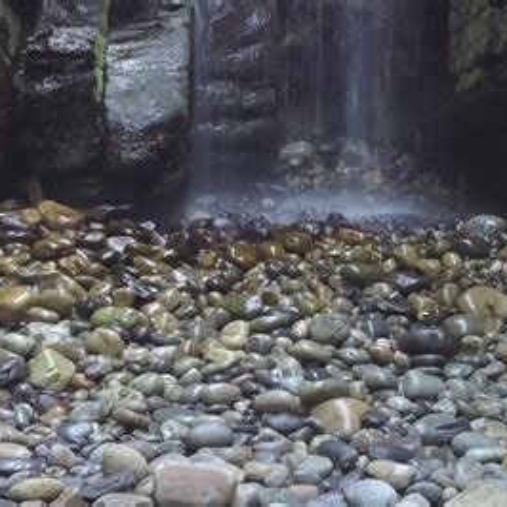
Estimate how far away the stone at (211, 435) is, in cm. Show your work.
Edges: (183, 440), (234, 435)
Real size: about 20.5 cm
Size in the image = sqrt((234 - 183)^2 + (440 - 435)^2) = 51 px
Focal length: about 840 px
Depth = focal length * real size / size in the image = 840 * 20.5 / 51 = 337.6 cm
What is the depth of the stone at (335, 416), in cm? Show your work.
Edges: (310, 410), (367, 410)
Real size: about 24.3 cm
Size in the image = 367 - 310 = 57 px
Depth = focal length * real size / size in the image = 840 * 24.3 / 57 = 358.1 cm
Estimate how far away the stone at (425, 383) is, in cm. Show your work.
Edges: (401, 385), (445, 385)
Real size: about 20.4 cm
Size in the image = 445 - 401 = 44 px
Depth = focal length * real size / size in the image = 840 * 20.4 / 44 = 389.5 cm
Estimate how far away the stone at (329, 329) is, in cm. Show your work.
Edges: (308, 328), (350, 328)
Real size: about 21.8 cm
Size in the image = 350 - 308 = 42 px
Depth = focal length * real size / size in the image = 840 * 21.8 / 42 = 436.0 cm
